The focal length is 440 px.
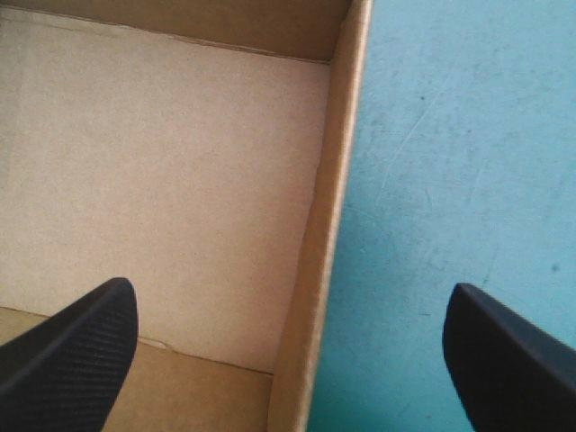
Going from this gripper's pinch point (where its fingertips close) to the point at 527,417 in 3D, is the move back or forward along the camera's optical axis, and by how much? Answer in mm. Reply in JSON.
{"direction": "back", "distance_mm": 38}

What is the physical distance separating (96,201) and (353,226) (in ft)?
0.493

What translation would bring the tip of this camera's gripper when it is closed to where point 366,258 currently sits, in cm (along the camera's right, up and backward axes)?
(4.4, -0.4, -13.0)

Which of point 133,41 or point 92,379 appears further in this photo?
point 133,41

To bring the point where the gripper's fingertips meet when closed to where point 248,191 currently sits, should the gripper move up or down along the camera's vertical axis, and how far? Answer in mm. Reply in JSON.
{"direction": "up", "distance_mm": 34}

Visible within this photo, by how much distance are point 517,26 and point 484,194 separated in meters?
0.095

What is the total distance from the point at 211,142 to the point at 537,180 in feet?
0.600

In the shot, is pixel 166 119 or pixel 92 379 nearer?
pixel 92 379

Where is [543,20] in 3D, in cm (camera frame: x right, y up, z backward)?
(14.1, 9.6, -24.7)

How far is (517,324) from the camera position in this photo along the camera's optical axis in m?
0.097

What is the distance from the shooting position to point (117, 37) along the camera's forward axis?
26.3 centimetres

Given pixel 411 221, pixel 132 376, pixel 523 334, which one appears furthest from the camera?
pixel 411 221

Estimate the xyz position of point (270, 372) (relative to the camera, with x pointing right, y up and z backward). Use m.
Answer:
(-0.009, -0.100, -0.254)

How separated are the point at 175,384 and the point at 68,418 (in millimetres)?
138

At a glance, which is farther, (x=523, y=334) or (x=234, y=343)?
(x=234, y=343)

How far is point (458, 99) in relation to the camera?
25.0 cm

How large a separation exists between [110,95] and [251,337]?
0.163m

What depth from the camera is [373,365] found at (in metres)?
0.251

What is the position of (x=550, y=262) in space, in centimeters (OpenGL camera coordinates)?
(14.3, -3.6, -24.4)

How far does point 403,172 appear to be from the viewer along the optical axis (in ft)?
0.826

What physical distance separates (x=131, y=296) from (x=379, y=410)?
0.186 m

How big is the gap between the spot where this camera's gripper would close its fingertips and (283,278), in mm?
133

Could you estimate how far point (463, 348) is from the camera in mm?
110

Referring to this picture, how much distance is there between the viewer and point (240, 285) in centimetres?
25.6

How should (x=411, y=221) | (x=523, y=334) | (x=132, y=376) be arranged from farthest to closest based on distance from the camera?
1. (x=411, y=221)
2. (x=132, y=376)
3. (x=523, y=334)

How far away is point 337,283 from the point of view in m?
0.254

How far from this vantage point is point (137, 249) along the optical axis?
0.855 ft
